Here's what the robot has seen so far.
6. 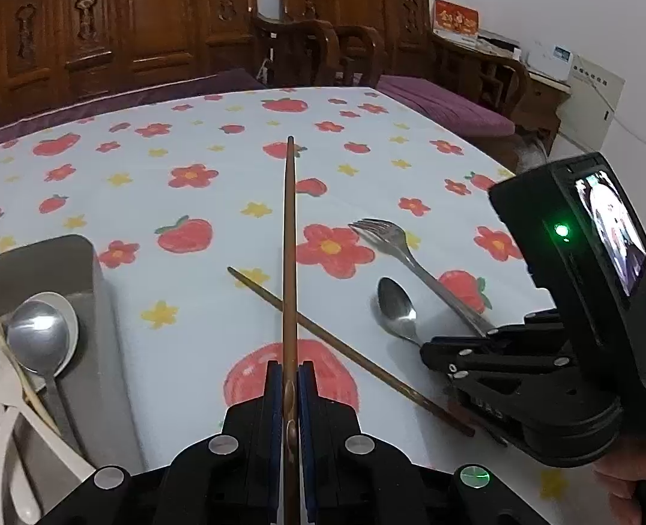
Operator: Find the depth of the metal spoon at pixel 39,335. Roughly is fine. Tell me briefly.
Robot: Maybe 17 cm.
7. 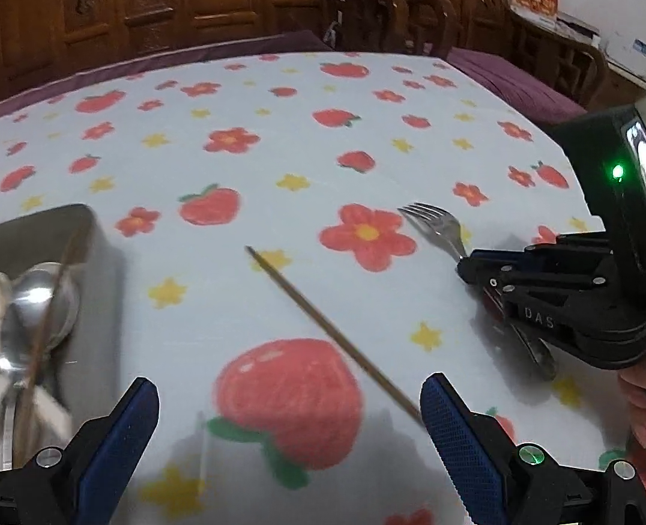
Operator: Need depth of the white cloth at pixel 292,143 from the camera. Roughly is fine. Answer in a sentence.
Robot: The camera is 36 cm from the white cloth at pixel 292,143.
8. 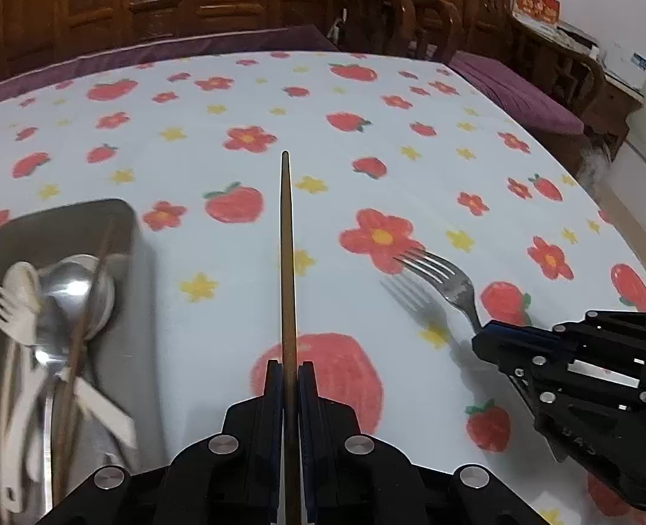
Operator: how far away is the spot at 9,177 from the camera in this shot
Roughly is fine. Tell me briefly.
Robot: It's roughly 30 cm from the lens.
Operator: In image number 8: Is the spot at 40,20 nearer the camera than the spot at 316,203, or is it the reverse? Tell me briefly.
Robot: The spot at 316,203 is in front.
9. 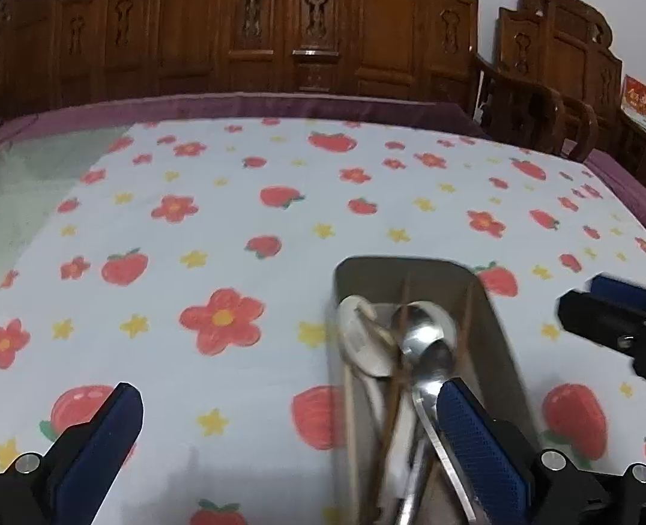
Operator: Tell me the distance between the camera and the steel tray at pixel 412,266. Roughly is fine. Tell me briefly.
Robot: Looks like 29 cm.
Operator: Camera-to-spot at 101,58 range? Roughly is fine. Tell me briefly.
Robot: Roughly 106 cm.
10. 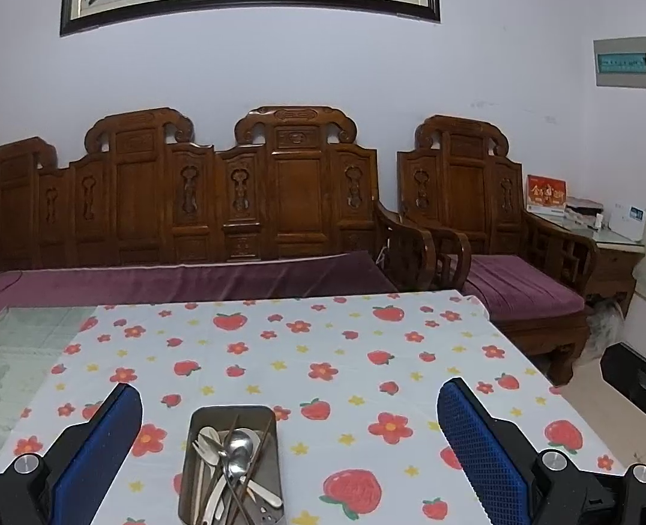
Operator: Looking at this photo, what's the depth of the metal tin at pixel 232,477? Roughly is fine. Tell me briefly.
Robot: Roughly 41 cm from the viewpoint.
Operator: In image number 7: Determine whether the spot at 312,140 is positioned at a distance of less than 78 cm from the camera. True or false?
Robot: true
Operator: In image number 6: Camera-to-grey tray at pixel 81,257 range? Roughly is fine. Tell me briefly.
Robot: Looks like 21 cm.
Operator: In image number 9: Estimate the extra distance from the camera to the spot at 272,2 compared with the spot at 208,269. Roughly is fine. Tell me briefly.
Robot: Looks like 71 cm.
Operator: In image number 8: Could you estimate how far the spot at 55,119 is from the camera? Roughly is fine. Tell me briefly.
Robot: Around 39 cm.
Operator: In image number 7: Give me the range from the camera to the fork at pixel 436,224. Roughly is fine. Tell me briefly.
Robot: It's 27 cm away.
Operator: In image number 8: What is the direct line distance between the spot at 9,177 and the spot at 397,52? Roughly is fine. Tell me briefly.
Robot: It's about 76 cm.
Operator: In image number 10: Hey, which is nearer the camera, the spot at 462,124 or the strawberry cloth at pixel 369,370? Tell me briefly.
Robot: The strawberry cloth at pixel 369,370, it seems.
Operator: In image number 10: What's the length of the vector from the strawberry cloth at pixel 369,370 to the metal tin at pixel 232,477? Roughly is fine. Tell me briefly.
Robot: About 35 cm apart.
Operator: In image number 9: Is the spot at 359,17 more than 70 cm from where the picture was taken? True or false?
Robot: true
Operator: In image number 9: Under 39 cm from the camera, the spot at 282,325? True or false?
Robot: true
